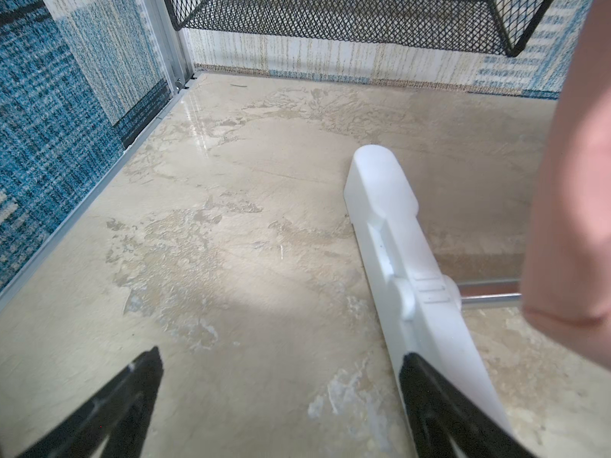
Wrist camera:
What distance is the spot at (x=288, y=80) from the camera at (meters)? 0.360 meters
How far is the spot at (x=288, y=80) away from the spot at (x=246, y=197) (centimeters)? 21.7 centimeters
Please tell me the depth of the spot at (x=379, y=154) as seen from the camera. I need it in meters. 0.197 meters
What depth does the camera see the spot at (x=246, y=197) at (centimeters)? 23.0 centimeters
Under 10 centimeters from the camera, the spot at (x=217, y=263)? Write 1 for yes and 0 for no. 0
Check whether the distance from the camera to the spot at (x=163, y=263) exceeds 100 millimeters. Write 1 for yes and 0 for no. 1
